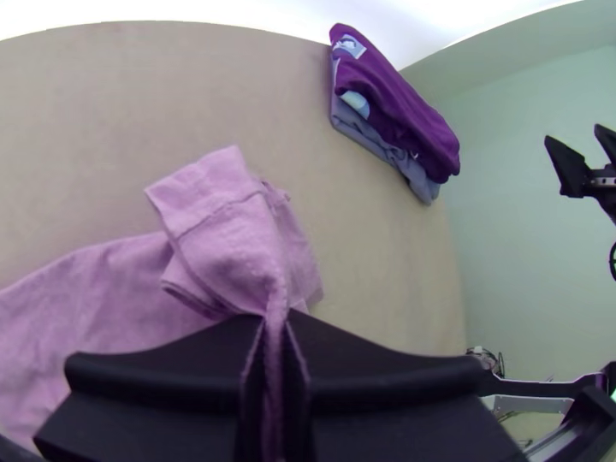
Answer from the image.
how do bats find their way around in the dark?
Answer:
Most of them use echolocation, listening for echoes of their own calls.
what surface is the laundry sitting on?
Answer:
It's on a plain tan tabletop with a curved-looking edge.
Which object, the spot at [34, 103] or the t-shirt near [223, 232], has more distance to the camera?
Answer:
spot at [34, 103]
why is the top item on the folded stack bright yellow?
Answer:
It isn't, it's purple
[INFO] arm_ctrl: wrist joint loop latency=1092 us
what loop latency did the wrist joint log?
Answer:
1092 us
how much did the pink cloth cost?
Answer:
Can't tell from a photo
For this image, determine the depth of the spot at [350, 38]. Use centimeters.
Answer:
38.6
